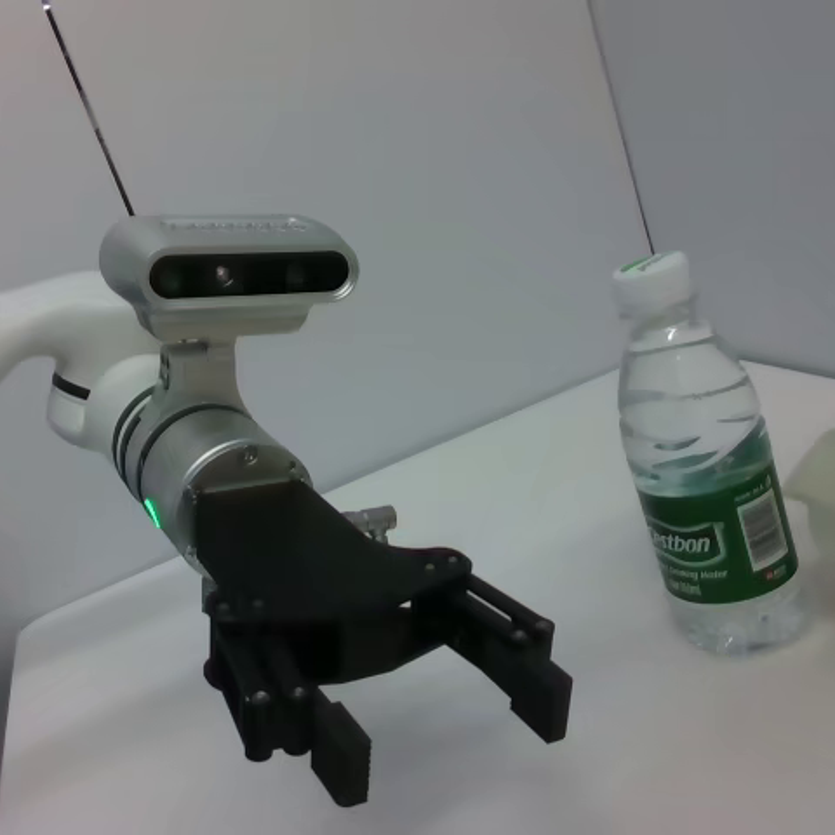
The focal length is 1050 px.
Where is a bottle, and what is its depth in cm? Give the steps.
Location: (703, 472)
Edges: (645, 260), (753, 649)
Span in the image = √((753 - 645)² + (649 - 260)²) = 404 px
Actual span ≈ 17.9 cm
Distance = focal length · actual span / span in the image = 1050 · 17.9 / 404 = 46.5 cm
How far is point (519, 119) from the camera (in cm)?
85.6
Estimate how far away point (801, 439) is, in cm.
66.6
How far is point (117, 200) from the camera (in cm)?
78.5
